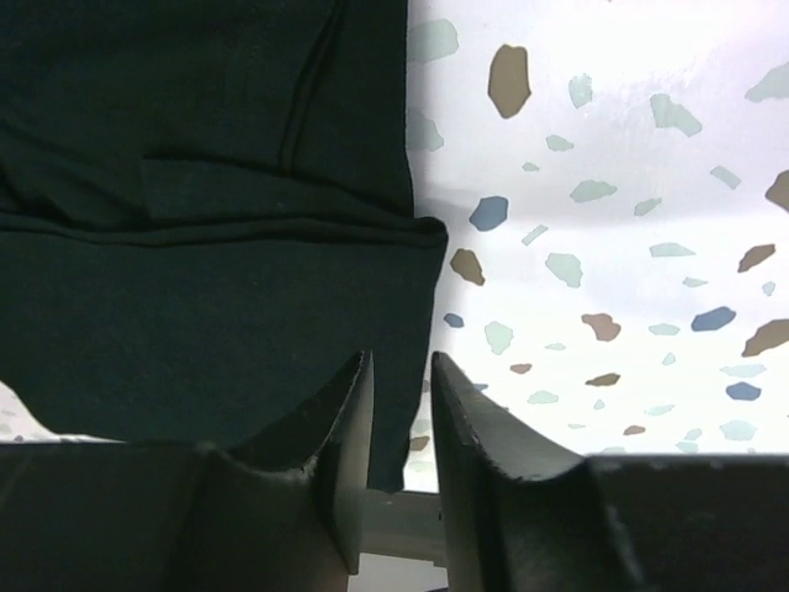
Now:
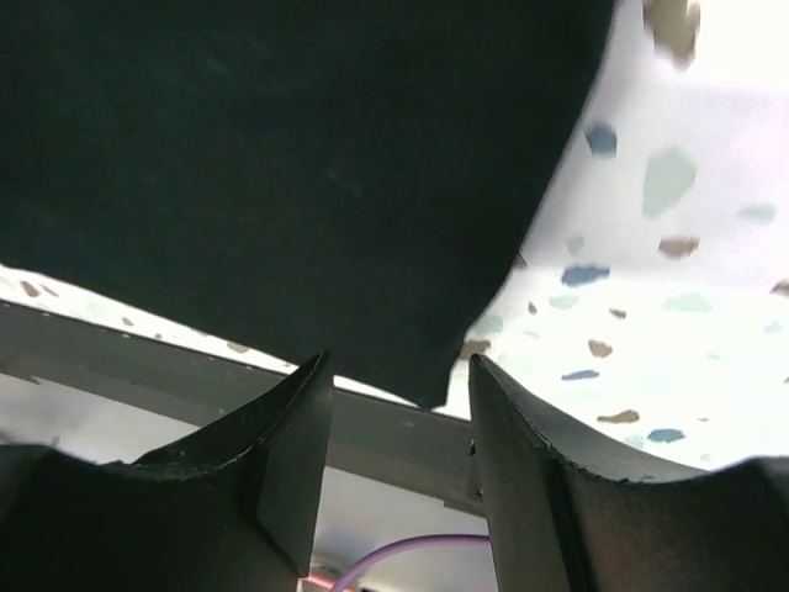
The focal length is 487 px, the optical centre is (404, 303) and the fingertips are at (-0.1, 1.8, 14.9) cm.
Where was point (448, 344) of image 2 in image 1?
[396, 441]
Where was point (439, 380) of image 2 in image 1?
[394, 470]
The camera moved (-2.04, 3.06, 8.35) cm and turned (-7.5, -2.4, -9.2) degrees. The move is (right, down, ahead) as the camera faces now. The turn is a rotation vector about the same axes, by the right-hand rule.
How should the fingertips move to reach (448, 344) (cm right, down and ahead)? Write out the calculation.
Same point in image 1: (396, 441)
Lens distortion: small
Corrected for the turn = (396, 441) rotated by (7.5, 2.4, 9.2) degrees = (400, 373)
Disparity in x = 400 - 448 = -48 px
Pixels from centre = 400 - 404 = -4 px
Depth = (focal length * move right - pixels from centre * move ahead) / disparity = (487 * (-2.04) - (-4) * 8.35) / (-48) = (-993.48 - (-33.4)) / (-48) = -960.08 / (-48) = 20.0 cm
Right of the camera = (x - centre x) * depth / focal length = (448 - 404) * 20.0 / 487 = 1.8 cm
Down from the camera = (y - centre y) * depth / focal length = (344 - 303) * 20.0 / 487 = 1.7 cm
Offset = (right, down, depth) - fingertips = (1.8, 1.7, 20.0) - (-0.1, 1.8, 14.9) = (1.9, -0.1, 5.1) cm
Would the fingertips close on that exact spot? no
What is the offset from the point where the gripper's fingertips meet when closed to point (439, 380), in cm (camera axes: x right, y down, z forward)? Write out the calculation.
Same point in image 1: (394, 470)
Lens distortion: small
Corrected for the turn = (394, 470) rotated by (7.5, 2.4, 9.2) degrees = (394, 400)
Disparity in x = 394 - 439 = -45 px
Pixels from centre = 394 - 404 = -10 px
Depth = (focal length * move right - pixels from centre * move ahead) / disparity = (487 * (-2.04) - (-10) * 8.35) / (-45) = (-993.48 - (-83.5)) / (-45) = -909.98 / (-45) = 20.2 cm
Right of the camera = (x - centre x) * depth / focal length = (439 - 404) * 20.2 / 487 = 1.5 cm
Down from the camera = (y - centre y) * depth / focal length = (380 - 303) * 20.2 / 487 = 3.2 cm
Offset = (right, down, depth) - fingertips = (1.5, 3.2, 20.2) - (-0.1, 1.8, 14.9) = (1.6, 1.4, 5.3) cm
Would the fingertips close on that exact spot? no
